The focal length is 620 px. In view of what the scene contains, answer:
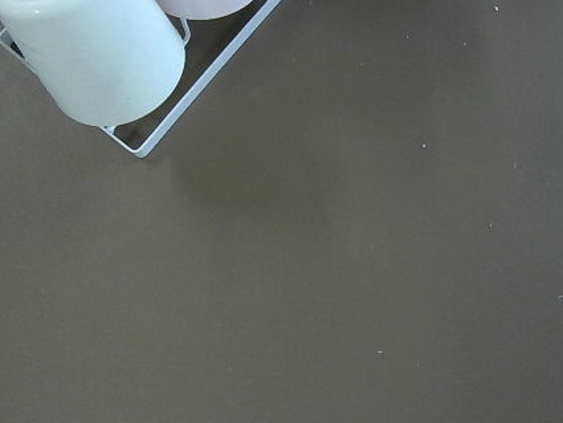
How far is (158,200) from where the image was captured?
1.350 feet

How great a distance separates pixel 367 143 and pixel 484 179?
0.260 ft

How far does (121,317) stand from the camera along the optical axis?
402 mm

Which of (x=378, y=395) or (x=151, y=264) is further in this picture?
(x=151, y=264)

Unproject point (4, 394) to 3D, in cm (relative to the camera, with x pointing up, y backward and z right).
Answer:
(-11.3, -40.0, -17.2)

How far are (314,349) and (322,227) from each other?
7.6cm

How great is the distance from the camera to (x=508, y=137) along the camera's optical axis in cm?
39.9

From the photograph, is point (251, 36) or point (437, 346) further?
point (251, 36)

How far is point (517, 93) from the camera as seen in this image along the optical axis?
40.3 centimetres

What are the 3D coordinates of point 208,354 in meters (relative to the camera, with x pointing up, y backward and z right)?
(-0.089, -0.393, -0.045)

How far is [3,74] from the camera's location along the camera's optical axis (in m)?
0.43

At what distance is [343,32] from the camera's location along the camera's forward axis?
420 millimetres

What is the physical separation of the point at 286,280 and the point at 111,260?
0.11 m

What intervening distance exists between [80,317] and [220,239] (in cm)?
10.1

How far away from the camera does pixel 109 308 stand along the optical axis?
40.3 cm

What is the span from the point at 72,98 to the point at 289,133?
15.1 centimetres

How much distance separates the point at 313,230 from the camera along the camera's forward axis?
1.312 ft

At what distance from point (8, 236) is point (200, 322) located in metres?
0.14

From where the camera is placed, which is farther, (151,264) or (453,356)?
(151,264)

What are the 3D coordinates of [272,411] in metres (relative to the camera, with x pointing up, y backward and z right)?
(-0.121, -0.385, -0.005)

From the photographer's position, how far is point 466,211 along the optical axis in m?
0.39
